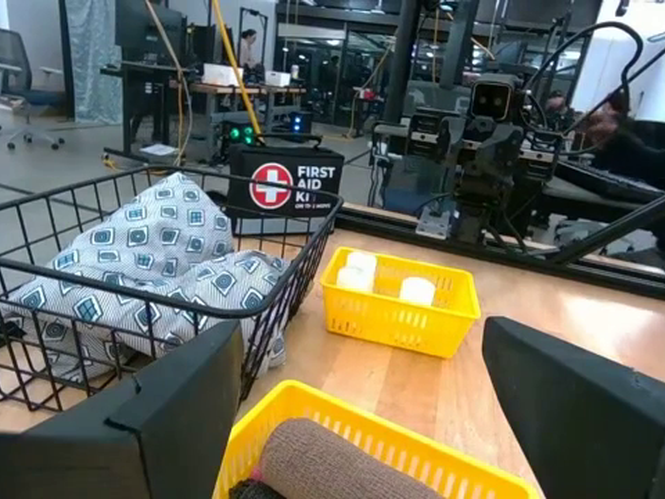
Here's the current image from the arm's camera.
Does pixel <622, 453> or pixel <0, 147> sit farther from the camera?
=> Pixel <0, 147> is more distant.
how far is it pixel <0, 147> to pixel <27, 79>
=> Roughly 59 centimetres in a straight line.
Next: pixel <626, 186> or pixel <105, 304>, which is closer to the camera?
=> Pretty sure it's pixel <105, 304>.
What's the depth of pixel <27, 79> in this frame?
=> 354 centimetres, roughly.
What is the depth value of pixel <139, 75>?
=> Close to 335 centimetres.
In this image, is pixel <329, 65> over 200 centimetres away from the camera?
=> yep
